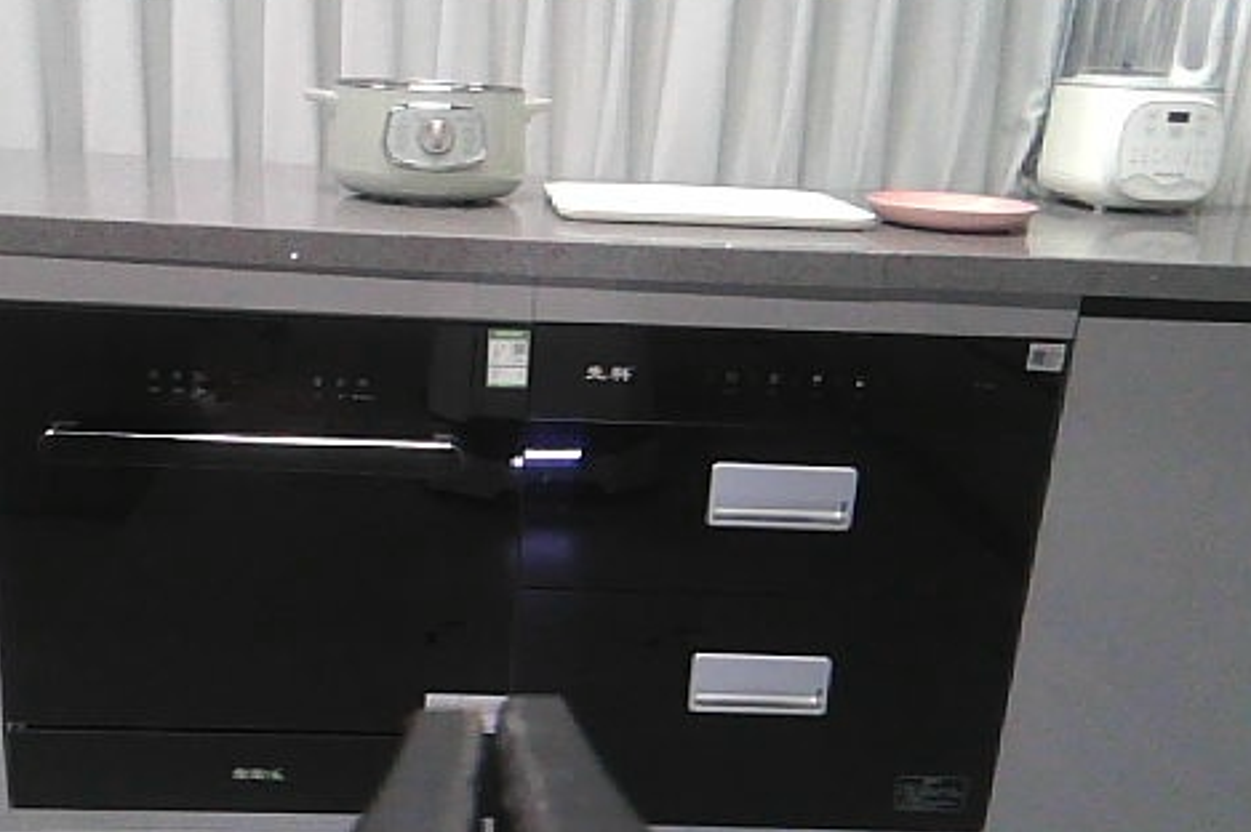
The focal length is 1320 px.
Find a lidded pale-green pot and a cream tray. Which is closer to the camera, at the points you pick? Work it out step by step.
Lidded pale-green pot: pixel (433, 137), depth ≈ 152.8 cm
Cream tray: pixel (710, 201), depth ≈ 168.3 cm
Comparison: 152.8 < 168.3
Closer to the camera: lidded pale-green pot
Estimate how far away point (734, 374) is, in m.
1.449
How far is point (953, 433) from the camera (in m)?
1.478
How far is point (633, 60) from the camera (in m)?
1.944
